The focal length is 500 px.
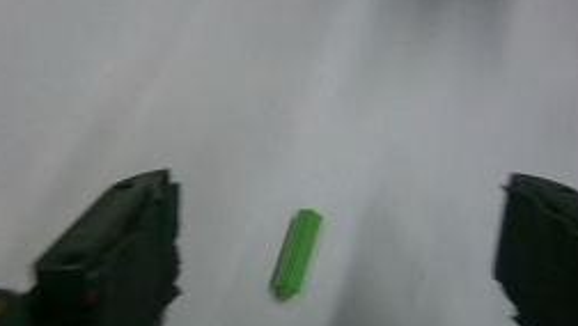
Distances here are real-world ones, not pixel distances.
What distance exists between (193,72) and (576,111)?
139 millimetres

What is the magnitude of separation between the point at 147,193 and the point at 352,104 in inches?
3.83

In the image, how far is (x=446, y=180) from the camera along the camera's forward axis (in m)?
0.159

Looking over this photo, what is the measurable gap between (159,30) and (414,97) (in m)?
0.092

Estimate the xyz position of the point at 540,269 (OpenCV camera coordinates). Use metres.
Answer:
(0.043, 0.018, 0.085)

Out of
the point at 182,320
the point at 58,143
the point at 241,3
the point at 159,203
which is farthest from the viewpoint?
the point at 241,3

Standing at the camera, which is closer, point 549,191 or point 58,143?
point 549,191

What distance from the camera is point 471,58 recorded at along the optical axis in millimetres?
190

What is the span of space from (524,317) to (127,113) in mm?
122

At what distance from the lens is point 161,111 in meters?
0.158

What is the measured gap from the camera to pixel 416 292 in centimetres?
13.8

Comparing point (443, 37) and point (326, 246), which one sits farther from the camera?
point (443, 37)

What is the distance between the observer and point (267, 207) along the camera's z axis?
145 millimetres

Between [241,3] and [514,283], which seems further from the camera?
[241,3]

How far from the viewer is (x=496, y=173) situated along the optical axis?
0.536 feet

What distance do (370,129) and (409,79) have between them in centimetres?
2.9

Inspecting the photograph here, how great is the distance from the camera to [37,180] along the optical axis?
0.140 meters

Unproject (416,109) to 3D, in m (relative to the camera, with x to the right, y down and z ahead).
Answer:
(0.044, -0.018, 0.173)

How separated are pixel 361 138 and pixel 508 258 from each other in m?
0.075

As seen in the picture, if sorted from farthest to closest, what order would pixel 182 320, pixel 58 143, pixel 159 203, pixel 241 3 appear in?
pixel 241 3, pixel 58 143, pixel 182 320, pixel 159 203

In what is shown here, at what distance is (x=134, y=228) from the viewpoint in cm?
7.8

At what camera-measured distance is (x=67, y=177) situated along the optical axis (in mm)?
141

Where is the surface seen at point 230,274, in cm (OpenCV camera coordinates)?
(-1.6, 3.0, 13.3)
